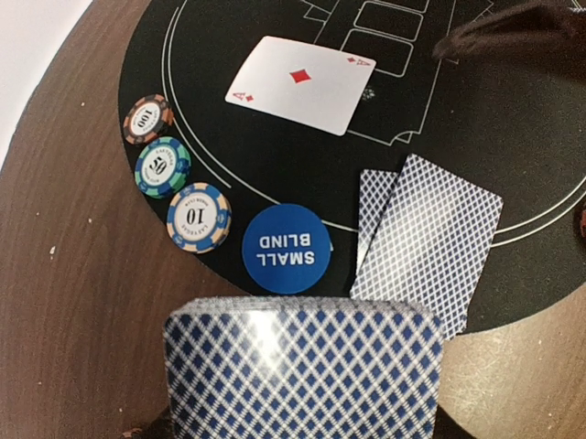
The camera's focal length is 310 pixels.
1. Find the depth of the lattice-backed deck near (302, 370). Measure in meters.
0.055 m.
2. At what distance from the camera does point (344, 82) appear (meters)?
0.179 m.
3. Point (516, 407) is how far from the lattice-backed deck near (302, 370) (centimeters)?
16.9 cm.
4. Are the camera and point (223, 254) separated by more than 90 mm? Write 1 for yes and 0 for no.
1
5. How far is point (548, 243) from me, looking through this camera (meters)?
0.142 m.
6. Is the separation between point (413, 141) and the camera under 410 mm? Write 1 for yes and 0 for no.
1
